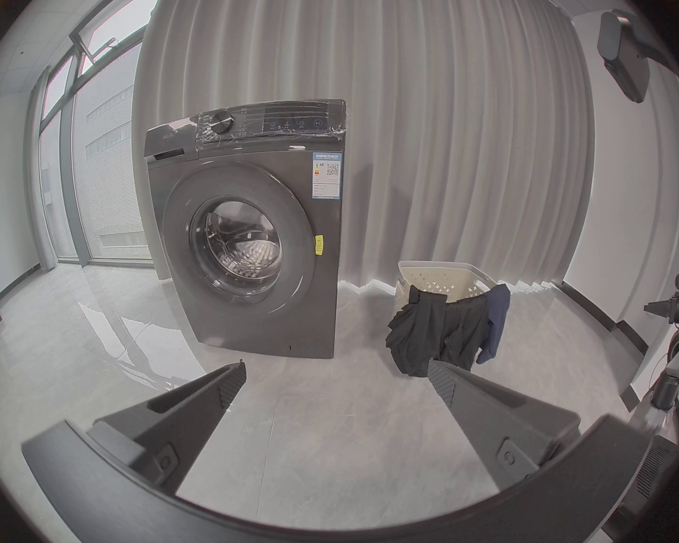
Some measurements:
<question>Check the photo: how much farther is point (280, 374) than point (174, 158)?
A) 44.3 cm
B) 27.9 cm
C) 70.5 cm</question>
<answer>B) 27.9 cm</answer>
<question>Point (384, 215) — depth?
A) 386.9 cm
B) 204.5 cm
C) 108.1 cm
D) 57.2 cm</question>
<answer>C) 108.1 cm</answer>
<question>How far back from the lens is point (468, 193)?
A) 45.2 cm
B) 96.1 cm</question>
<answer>B) 96.1 cm</answer>
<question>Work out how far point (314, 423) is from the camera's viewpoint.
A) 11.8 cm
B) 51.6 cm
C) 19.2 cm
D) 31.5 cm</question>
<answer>B) 51.6 cm</answer>
